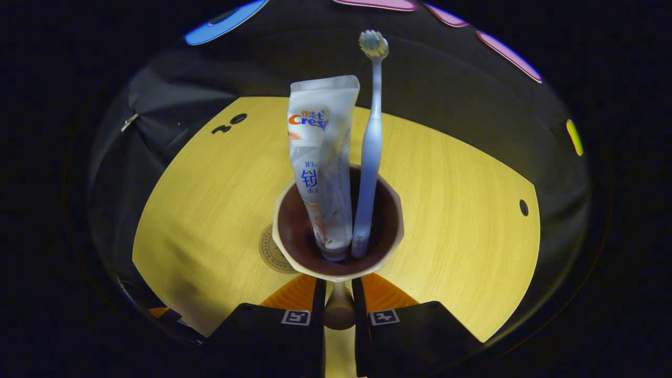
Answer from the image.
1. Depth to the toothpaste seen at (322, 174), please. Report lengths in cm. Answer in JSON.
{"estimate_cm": 8}
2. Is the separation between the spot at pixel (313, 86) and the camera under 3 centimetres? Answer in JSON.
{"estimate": false}
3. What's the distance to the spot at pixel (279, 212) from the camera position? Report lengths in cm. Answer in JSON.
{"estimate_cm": 10}
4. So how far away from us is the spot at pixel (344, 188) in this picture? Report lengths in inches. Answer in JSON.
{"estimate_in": 4}
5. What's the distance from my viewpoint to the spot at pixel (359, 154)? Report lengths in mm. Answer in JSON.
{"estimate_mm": 321}
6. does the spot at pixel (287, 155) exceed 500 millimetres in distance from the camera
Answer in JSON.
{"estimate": false}
